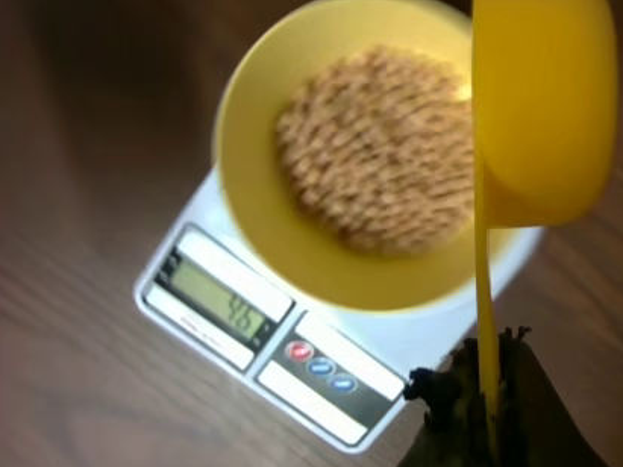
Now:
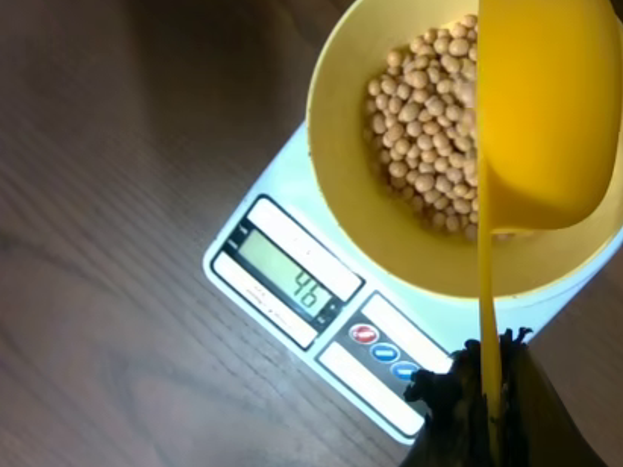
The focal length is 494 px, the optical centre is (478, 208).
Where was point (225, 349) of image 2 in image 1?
[164, 378]
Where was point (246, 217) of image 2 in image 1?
[175, 246]
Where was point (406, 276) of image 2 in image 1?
[324, 295]
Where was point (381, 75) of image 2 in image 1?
[290, 106]
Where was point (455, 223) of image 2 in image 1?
[373, 241]
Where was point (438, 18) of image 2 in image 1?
[345, 49]
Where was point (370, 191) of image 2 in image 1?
[287, 217]
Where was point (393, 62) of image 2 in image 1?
[302, 94]
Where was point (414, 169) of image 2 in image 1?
[329, 193]
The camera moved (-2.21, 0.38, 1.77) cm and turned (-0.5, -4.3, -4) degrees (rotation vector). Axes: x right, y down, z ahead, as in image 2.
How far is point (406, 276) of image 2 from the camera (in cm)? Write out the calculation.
Same point in image 1: (324, 295)
Lens distortion: small
Without the rotation = (324, 295) rotated by (0.5, 4.3, 4) degrees = (359, 279)
Shift in x = 359 - 406 = -47 px
Pixels from centre = 359 - 478 = -119 px
Depth = (focal length * move right - pixels from centre * move ahead) / shift = (494 * (-2.21) - (-119) * 1.77) / (-47) = (-1091.74 - (-210.63)) / (-47) = -881.11 / (-47) = 18.7 cm
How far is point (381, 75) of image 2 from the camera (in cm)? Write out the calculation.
Same point in image 1: (290, 106)
Lens distortion: small
Without the rotation = (290, 106) rotated by (0.5, 4.3, 4) degrees = (338, 93)
Shift in x = 338 - 381 = -43 px
Pixels from centre = 338 - 478 = -140 px
Depth = (focal length * move right - pixels from centre * move ahead) / shift = (494 * (-2.21) - (-140) * 1.77) / (-43) = (-1091.74 - (-247.8)) / (-43) = -843.94 / (-43) = 19.6 cm
